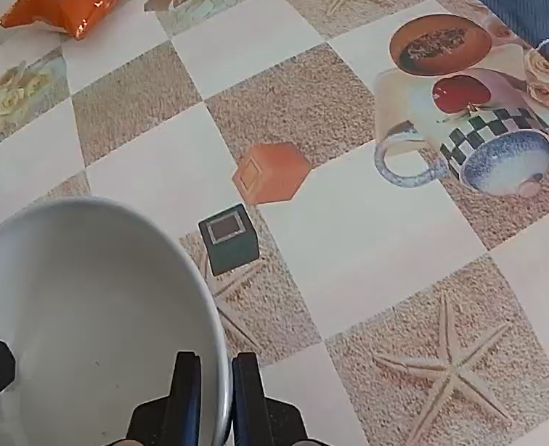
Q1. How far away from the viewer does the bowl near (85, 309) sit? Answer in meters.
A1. 0.142 m.

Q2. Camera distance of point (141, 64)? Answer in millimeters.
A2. 228 mm.

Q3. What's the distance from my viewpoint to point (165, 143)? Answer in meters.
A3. 0.197 m.

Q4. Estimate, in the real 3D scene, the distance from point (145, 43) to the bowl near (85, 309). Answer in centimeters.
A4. 16.4 cm.

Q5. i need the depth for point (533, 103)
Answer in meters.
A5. 0.165 m.

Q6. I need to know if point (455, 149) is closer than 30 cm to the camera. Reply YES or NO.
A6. YES.

